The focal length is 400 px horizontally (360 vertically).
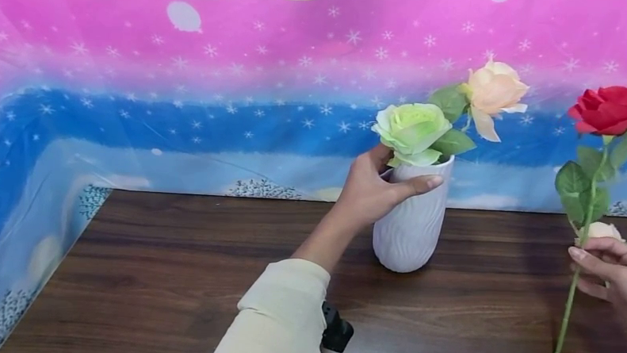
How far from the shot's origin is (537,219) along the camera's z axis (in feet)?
2.192

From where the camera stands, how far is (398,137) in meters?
0.392

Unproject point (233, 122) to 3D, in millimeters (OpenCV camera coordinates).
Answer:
(-116, -88, 588)

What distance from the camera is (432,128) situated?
0.395 meters

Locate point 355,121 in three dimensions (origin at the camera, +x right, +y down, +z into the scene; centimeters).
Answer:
(6.1, -8.9, 56.4)

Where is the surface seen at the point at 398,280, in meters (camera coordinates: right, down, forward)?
(0.127, 0.171, 0.594)

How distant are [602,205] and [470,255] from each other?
0.224 metres

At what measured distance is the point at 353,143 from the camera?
591 millimetres

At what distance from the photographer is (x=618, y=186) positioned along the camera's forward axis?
0.612m

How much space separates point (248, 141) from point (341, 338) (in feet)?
1.134

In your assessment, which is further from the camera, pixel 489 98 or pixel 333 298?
pixel 333 298

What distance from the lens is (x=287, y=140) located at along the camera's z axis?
617 millimetres

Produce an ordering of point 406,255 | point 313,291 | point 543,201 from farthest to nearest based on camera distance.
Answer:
point 543,201 → point 406,255 → point 313,291

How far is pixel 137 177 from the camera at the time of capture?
0.707 meters

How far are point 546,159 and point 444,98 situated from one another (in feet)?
0.946

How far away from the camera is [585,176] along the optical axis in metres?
0.453

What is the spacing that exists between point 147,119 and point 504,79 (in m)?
0.482

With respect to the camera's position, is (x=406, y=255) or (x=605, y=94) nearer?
(x=605, y=94)

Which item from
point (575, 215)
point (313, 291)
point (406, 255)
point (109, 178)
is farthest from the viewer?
point (109, 178)

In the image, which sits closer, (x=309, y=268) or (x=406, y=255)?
(x=309, y=268)

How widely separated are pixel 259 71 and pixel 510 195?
0.463 metres

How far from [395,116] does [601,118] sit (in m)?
0.218

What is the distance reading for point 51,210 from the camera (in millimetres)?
645
